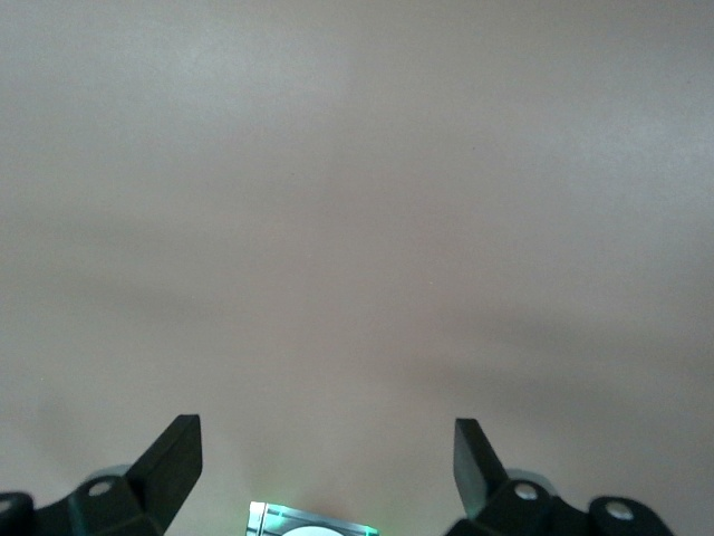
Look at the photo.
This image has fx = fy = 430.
The estimated depth of the spot at pixel (195, 450) from the camera is 5.7 in.
The z-distance from the camera to the spot at pixel (112, 82) is 20.7 in.
From the spot at pixel (409, 367) to the spot at pixel (653, 420) it is 13.0 in.
The depth of the spot at pixel (653, 420) is 22.4 in.
The distance from the camera to the spot at pixel (526, 354) comes out to 22.1 in.
